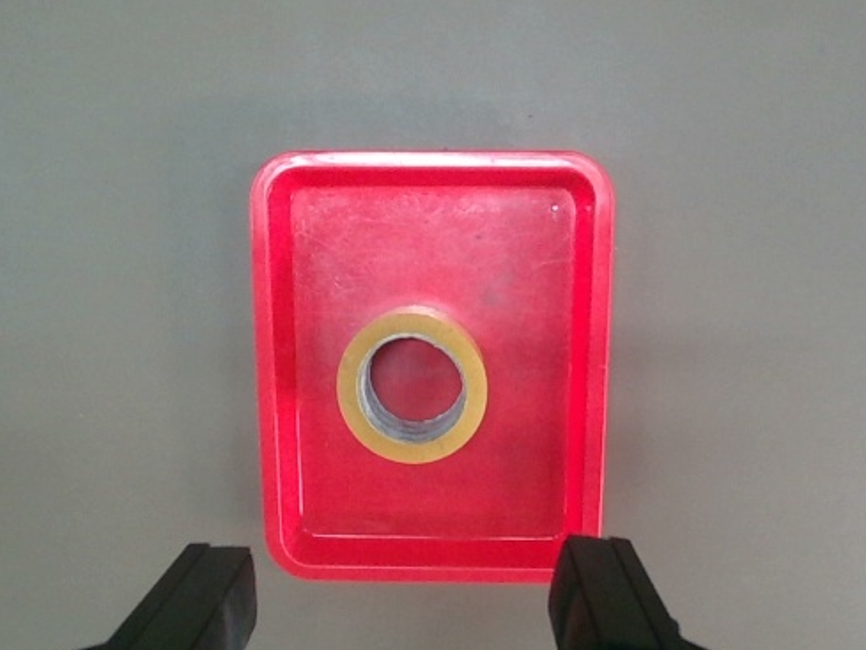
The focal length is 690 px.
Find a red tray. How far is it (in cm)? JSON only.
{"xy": [466, 263], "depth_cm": 53.4}
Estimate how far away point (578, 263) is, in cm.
52.6
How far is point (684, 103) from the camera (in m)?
0.511
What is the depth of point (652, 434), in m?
0.552
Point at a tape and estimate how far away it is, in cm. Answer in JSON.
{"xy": [409, 441], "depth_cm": 51.3}
